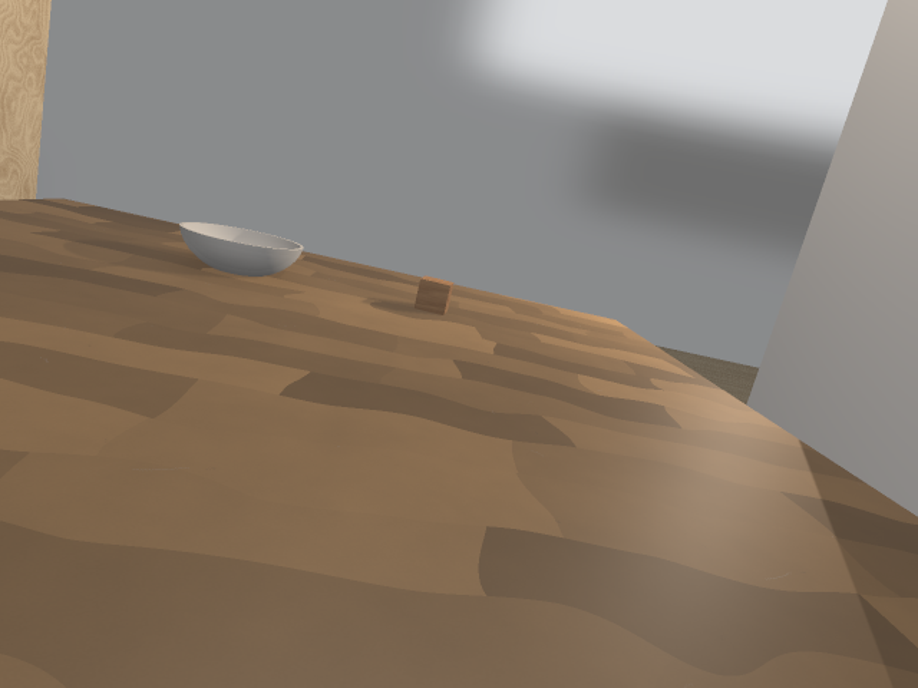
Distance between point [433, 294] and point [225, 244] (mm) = 194
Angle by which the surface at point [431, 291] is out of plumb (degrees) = 0
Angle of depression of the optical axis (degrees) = 13
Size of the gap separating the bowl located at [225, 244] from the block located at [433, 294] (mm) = 115
